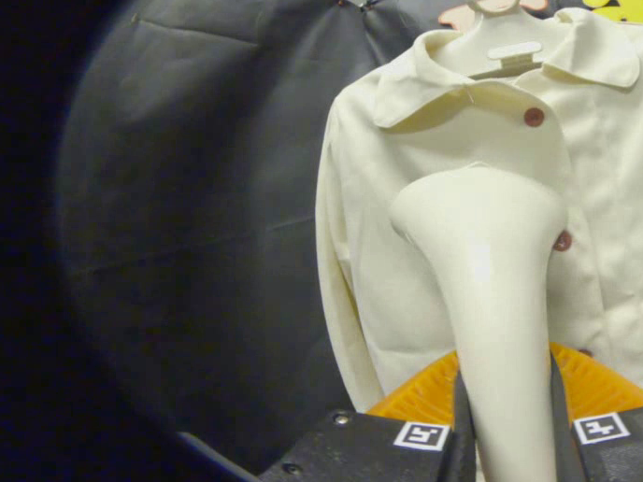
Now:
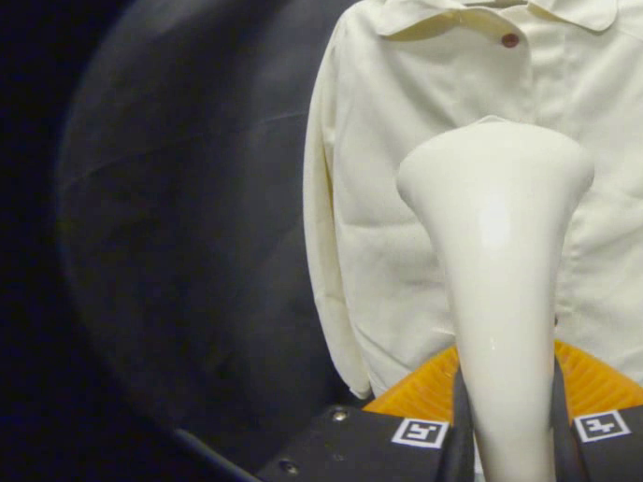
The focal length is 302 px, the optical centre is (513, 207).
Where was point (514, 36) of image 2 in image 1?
[538, 111]
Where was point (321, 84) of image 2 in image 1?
[324, 189]
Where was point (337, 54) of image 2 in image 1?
[336, 154]
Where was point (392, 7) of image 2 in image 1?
[388, 91]
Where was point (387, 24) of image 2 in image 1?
[385, 113]
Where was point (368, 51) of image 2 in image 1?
[370, 149]
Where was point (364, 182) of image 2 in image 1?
[398, 307]
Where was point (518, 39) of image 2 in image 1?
[543, 114]
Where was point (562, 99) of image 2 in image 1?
[608, 180]
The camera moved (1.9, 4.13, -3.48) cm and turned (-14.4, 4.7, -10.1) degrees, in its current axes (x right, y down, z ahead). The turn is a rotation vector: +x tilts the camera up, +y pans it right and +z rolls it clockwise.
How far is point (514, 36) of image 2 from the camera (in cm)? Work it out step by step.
Match in image 1: (538, 111)
Lens distortion: too large to triangulate
Depth ≈ 21.8 cm
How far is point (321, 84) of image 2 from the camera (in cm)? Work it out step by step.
Match in image 1: (324, 189)
Lens distortion: too large to triangulate
Depth ≈ 23.8 cm
